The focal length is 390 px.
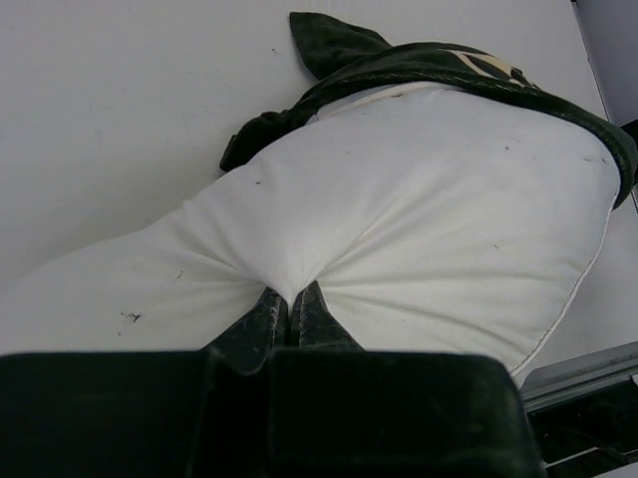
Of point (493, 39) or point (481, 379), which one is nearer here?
point (481, 379)

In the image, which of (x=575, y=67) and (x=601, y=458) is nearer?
(x=601, y=458)

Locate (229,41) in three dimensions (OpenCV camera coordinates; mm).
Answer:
(-119, -293, 565)

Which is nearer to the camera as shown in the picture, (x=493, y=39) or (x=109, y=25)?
(x=109, y=25)

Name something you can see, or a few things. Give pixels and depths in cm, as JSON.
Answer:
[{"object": "pillowcase", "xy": [339, 50], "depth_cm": 55.8}]

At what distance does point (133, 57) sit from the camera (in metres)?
0.53

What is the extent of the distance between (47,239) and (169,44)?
30.9 cm

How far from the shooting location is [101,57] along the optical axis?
51.8 centimetres

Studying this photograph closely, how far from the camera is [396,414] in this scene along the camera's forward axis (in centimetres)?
3.2

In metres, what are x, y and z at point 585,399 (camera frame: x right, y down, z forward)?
(0.411, 0.235, 0.579)

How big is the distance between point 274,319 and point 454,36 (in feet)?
2.35

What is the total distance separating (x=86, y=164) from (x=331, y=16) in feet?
1.38

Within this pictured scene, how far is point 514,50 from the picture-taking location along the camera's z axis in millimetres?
684

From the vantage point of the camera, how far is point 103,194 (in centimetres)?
48.9

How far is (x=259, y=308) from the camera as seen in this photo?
110 millimetres

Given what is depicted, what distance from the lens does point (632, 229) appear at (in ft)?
2.20

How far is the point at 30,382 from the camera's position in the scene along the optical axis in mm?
33

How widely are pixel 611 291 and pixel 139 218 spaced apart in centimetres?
73.4
